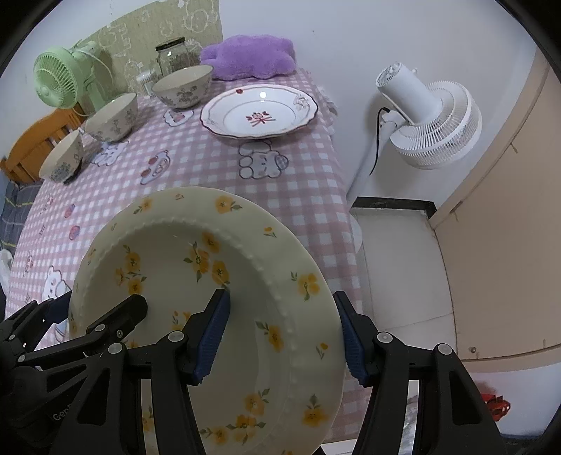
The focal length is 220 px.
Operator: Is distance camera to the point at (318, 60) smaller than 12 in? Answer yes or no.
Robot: No
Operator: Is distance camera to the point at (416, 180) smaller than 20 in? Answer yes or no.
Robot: No
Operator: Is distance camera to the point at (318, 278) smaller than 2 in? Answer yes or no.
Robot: No
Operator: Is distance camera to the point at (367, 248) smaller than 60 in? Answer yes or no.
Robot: Yes
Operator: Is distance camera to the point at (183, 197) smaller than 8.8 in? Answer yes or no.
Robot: Yes
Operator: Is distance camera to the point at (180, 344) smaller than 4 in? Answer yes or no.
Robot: Yes
